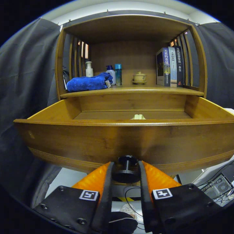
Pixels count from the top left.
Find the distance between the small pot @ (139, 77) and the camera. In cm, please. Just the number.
56.6
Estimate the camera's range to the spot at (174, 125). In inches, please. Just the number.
4.5
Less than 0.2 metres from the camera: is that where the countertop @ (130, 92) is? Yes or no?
No.
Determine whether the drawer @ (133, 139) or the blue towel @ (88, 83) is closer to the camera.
drawer
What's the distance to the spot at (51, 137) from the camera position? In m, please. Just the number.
0.158
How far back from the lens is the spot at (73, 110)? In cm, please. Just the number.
45.0
